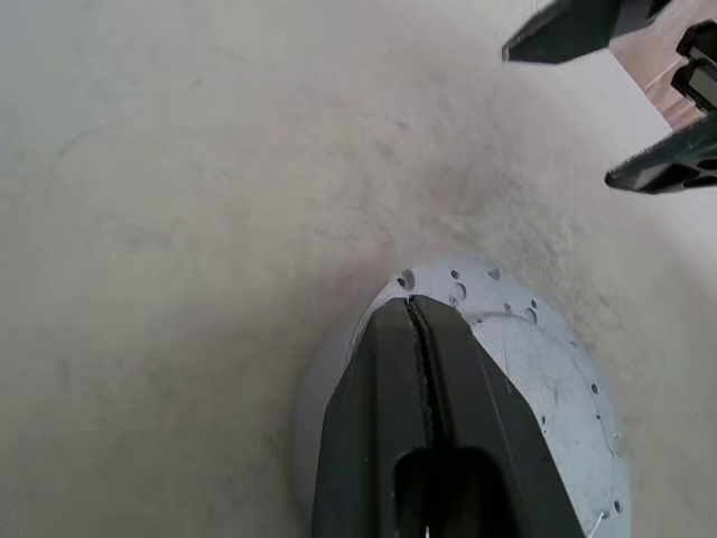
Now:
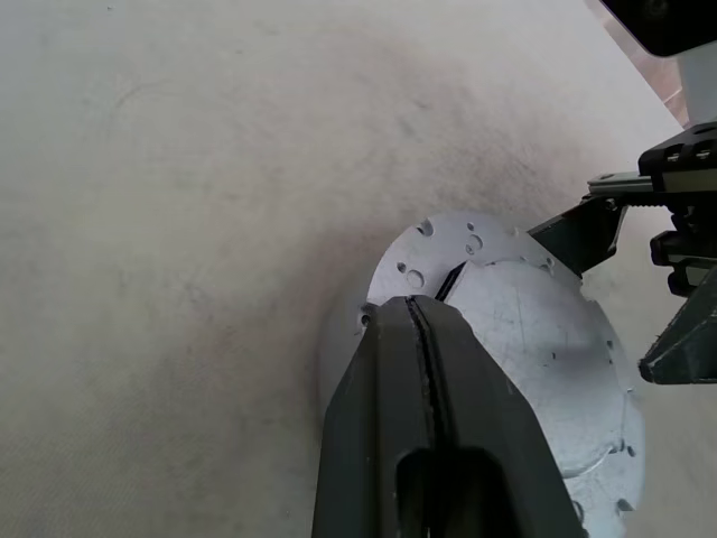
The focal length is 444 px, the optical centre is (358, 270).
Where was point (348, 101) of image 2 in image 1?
[322, 96]
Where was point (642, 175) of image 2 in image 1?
moved
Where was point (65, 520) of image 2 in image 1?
out of view
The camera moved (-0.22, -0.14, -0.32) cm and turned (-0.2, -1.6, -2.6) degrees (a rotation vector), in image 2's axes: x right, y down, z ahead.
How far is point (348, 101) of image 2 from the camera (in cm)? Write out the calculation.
Same point in image 1: (322, 96)
Lens distortion: small
With the camera's turn undone = (322, 96) rotated by (0.2, 1.6, 2.6) degrees = (342, 93)
Parallax in y = 93 - 101 = -8 px, too small to triangulate
Depth ≈ 16.2 cm
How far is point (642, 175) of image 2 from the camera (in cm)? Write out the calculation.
Same point in image 1: it moved, so can't triangulate
Depth ≈ 15.7 cm
